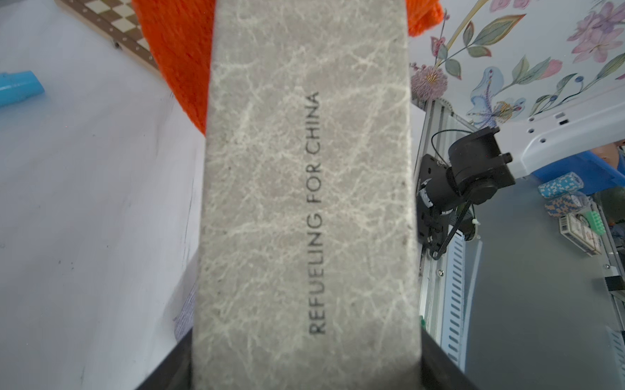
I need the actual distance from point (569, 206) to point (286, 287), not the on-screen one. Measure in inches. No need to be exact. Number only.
31
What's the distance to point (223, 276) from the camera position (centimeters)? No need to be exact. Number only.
6
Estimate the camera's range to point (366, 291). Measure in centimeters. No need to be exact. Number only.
7
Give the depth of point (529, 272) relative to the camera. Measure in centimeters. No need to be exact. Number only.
48
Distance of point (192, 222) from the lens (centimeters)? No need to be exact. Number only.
30
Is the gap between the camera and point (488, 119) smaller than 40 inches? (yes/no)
yes
